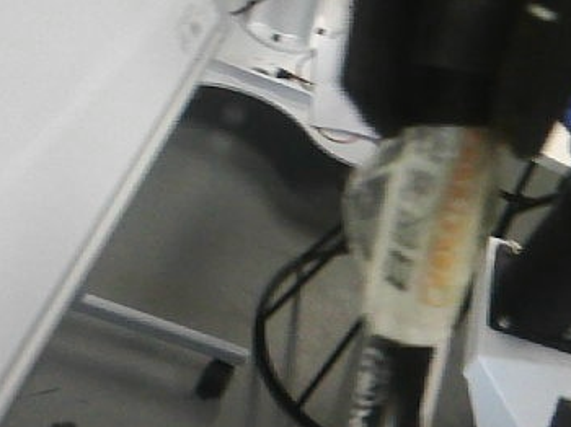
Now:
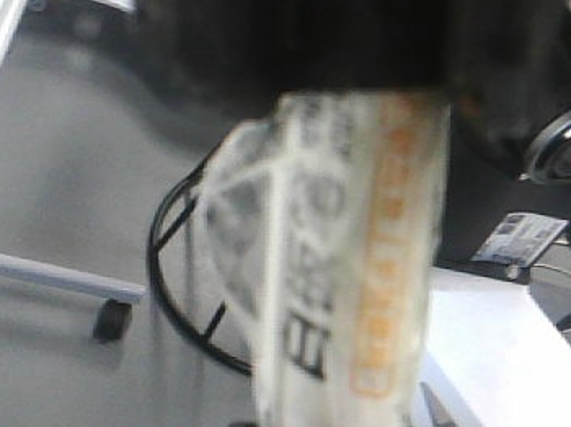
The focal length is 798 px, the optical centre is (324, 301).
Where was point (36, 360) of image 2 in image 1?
[141, 408]
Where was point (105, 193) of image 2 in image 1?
[225, 263]
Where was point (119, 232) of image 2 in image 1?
[233, 300]
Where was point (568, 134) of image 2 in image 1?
out of view
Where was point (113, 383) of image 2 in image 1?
out of view
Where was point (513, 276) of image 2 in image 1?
out of view
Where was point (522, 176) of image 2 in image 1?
out of view
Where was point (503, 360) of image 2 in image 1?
out of view
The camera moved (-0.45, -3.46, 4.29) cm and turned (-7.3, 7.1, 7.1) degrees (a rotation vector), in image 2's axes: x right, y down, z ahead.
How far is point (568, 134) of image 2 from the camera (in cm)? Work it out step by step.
Match in image 1: out of view, so can't triangulate
Depth by eye: about 39.6 cm
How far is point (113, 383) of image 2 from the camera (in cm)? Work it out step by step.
Match in image 1: out of view, so can't triangulate
Depth by eye: about 117.7 cm
